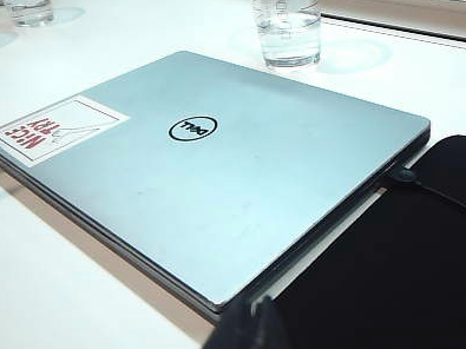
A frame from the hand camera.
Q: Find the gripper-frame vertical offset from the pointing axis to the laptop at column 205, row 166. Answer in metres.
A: 0.160 metres down
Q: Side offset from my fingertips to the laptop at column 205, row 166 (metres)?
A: 0.069 metres to the left
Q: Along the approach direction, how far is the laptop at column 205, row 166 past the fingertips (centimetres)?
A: Around 25.0 centimetres
